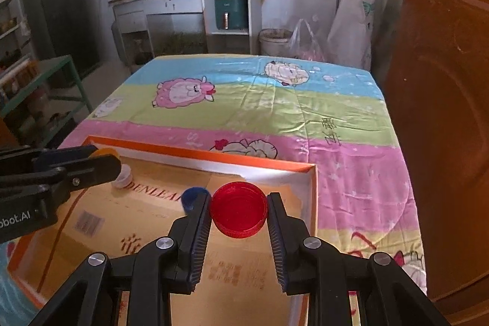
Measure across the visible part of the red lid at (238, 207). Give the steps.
Actual size: about 3.1 cm
Opposite edges: (238, 181), (238, 238)
Apparent size = 238 - 181 = 57 px
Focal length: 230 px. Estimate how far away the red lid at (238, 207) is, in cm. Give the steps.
Distance from the camera = focal length * actual size / apparent size = 230 * 3.1 / 57 = 12.5 cm
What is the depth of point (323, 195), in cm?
23.3
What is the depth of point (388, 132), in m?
0.301
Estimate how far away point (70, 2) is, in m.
1.662
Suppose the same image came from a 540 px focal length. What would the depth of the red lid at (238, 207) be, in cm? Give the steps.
Distance from the camera = focal length * actual size / apparent size = 540 * 3.1 / 57 = 29.4 cm
